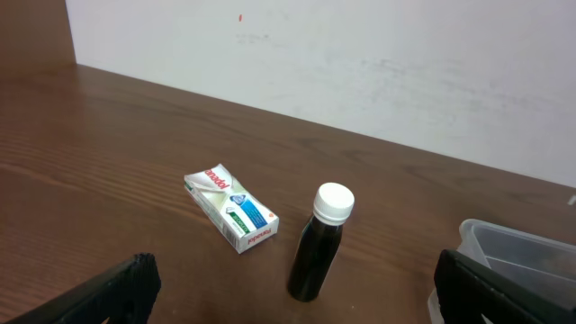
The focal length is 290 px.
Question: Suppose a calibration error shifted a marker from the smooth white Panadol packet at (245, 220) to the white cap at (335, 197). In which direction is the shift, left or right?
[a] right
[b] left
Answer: [a] right

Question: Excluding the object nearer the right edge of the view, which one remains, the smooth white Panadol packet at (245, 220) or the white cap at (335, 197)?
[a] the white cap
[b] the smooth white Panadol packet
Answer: [b] the smooth white Panadol packet

